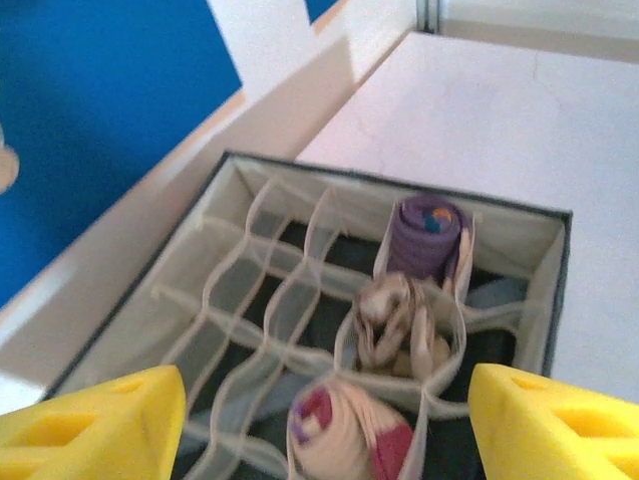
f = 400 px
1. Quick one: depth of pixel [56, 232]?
12.9 inches
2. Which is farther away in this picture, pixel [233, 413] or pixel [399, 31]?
pixel [399, 31]
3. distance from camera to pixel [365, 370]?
11.1 inches
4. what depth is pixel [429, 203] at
12.5 inches
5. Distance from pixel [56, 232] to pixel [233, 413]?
8.3 inches
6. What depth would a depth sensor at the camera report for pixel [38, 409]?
2.8 inches
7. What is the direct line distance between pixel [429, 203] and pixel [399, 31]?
17.6 inches
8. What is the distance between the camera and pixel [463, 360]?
12.9 inches
